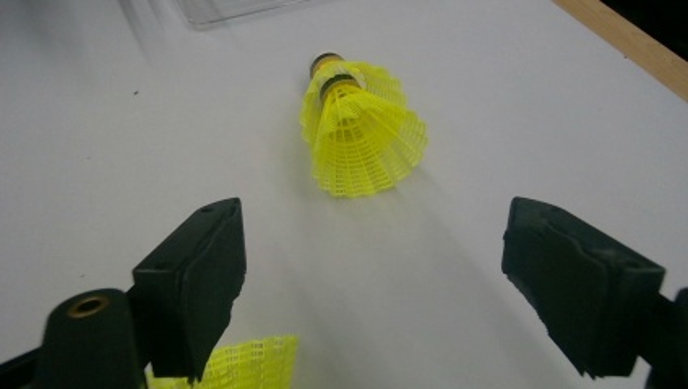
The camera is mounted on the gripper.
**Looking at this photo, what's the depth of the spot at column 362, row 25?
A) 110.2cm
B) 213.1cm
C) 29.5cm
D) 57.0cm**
C

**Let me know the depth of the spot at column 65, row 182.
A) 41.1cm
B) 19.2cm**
B

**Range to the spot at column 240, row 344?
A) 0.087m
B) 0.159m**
B

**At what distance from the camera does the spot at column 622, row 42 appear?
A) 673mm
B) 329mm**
B

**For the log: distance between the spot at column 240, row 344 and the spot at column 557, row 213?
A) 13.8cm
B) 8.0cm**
A

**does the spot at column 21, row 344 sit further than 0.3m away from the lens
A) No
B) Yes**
A

